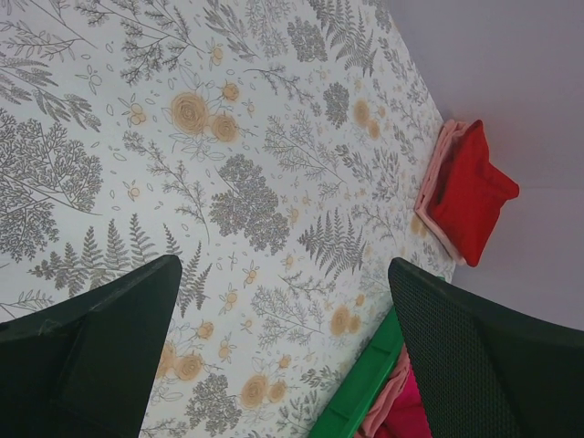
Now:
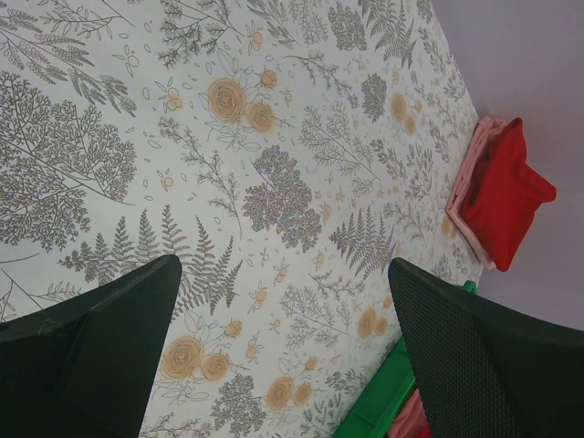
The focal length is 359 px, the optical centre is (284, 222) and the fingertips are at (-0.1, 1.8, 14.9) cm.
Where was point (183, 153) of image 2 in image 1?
[149, 165]
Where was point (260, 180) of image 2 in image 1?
[225, 187]
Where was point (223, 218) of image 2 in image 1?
[190, 225]
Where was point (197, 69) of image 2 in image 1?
[159, 85]
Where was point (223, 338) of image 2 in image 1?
[195, 339]
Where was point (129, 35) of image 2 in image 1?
[91, 55]
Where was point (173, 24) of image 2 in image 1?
[134, 44]
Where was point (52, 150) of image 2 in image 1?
[19, 165]
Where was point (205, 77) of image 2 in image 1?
[168, 92]
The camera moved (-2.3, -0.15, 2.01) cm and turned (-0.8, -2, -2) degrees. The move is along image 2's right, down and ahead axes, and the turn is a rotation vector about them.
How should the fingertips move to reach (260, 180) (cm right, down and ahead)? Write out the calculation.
Same point in image 1: (225, 187)
Lens distortion: small
With the camera's turn undone = (225, 187) rotated by (0.8, 2, 2) degrees = (239, 180)
Shift in x = 239 - 260 = -21 px
Pixels from centre = 239 - 284 = -45 px
Depth = (focal length * move right - pixels from centre * move ahead) / shift = (359 * (-2.3) - (-45) * 2.01) / (-21) = (-825.7 - (-90.45)) / (-21) = -735.25 / (-21) = 35.0 cm
Right of the camera = (x - centre x) * depth / focal length = (260 - 284) * 35.0 / 359 = -2.3 cm
Down from the camera = (y - centre y) * depth / focal length = (180 - 222) * 35.0 / 359 = -4.1 cm
From the fingertips = (right, down, depth) - fingertips = (-2.3, -4.1, 35.0) - (-0.1, 1.8, 14.9) = (-2.2, -5.9, 20.1) cm
Would the fingertips close on that exact spot? no
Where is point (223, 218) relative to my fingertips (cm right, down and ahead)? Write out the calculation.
Same point in image 1: (190, 225)
Lens distortion: small
With the camera's turn undone = (190, 225) rotated by (0.8, 2, 2) degrees = (203, 217)
Shift in x = 203 - 223 = -20 px
Pixels from centre = 203 - 284 = -81 px
Depth = (focal length * move right - pixels from centre * move ahead) / shift = (359 * (-2.3) - (-81) * 2.01) / (-20) = (-825.7 - (-162.81)) / (-20) = -662.89 / (-20) = 33.1 cm
Right of the camera = (x - centre x) * depth / focal length = (223 - 284) * 33.1 / 359 = -5.6 cm
Down from the camera = (y - centre y) * depth / focal length = (218 - 222) * 33.1 / 359 = -0.4 cm
From the fingertips = (right, down, depth) - fingertips = (-5.6, -0.4, 33.1) - (-0.1, 1.8, 14.9) = (-5.5, -2.2, 18.2) cm
Would the fingertips close on that exact spot? no
